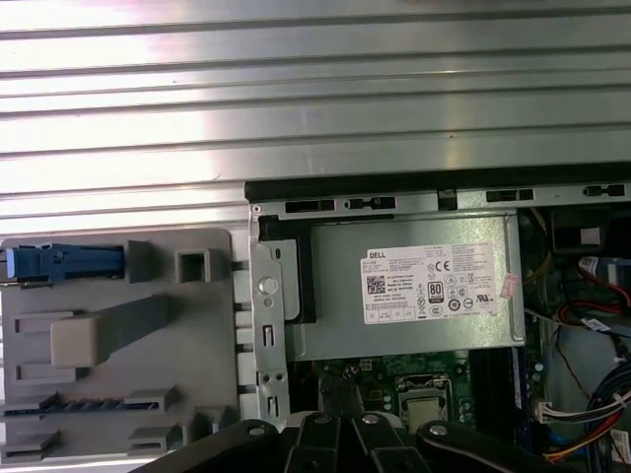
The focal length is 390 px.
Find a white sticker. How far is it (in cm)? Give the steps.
Position in the image: (439, 281)
Edge pixels: (362, 287), (494, 278)
Span in pixels = √((494 − 362)² + (287 − 278)²) = 132 px
Physical span ≈ 7.7 cm
Depth = focal length × physical span ÷ span in pixels = 390 × 7.7 ÷ 132 = 22.8 cm
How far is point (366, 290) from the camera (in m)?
0.223
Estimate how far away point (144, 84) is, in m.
0.381
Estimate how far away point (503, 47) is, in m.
0.390
